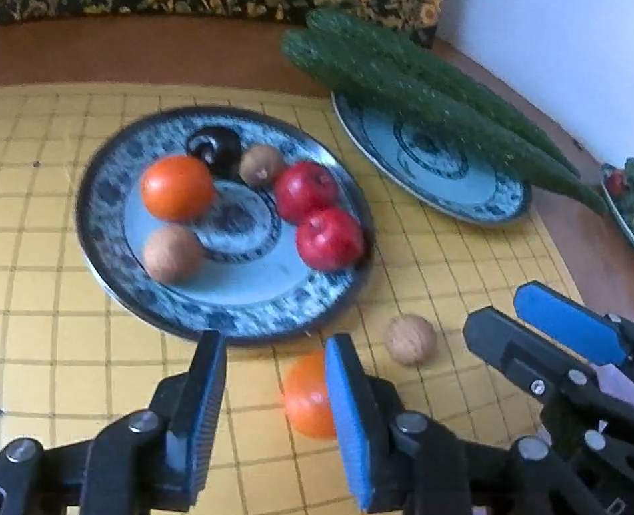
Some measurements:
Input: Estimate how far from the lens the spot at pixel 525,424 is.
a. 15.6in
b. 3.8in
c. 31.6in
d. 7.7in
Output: d
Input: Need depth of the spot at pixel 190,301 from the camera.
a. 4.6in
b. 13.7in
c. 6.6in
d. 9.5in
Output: c
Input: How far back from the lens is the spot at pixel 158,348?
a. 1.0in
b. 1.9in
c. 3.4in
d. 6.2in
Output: d
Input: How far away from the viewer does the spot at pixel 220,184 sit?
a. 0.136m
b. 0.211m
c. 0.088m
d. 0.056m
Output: b
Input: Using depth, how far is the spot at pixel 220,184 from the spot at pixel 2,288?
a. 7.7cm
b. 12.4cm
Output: b
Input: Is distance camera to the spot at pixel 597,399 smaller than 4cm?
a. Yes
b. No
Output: b
